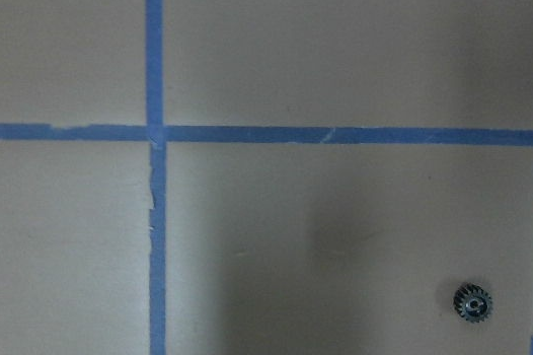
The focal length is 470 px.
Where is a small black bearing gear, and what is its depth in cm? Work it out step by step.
Location: (473, 302)
Opposite edges: (458, 289), (486, 317)
Size in the image = √((486 − 458)² + (317 − 289)²) = 40 px
Physical size ≈ 2.4 cm
Distance = focal length × physical size ÷ size in the image = 470 × 2.4 ÷ 40 = 28.2 cm
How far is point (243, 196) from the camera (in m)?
0.29
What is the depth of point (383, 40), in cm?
28.1
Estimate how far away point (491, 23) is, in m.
0.28
